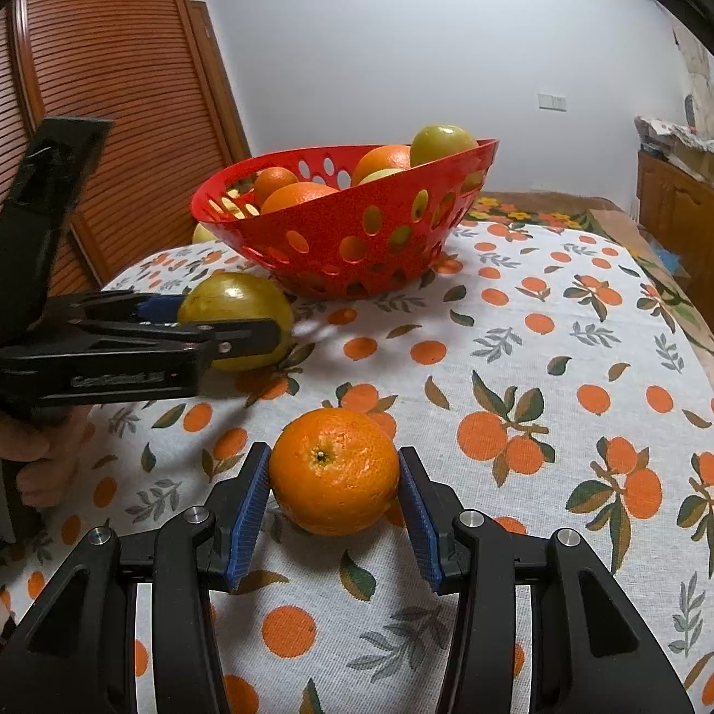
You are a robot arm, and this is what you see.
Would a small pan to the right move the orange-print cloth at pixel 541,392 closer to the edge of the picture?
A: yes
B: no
B: no
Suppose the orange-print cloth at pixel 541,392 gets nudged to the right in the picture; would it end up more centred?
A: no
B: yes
A: no
